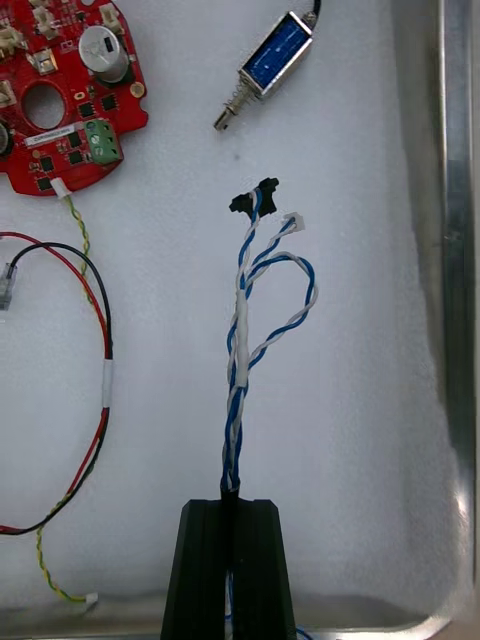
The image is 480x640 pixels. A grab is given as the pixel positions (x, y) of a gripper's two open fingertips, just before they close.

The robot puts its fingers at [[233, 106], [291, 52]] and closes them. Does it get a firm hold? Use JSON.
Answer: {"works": false, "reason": "too_narrow"}

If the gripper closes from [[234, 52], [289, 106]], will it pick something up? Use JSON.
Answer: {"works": true}

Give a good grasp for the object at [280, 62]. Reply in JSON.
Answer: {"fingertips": [[226, 53], [290, 115]]}

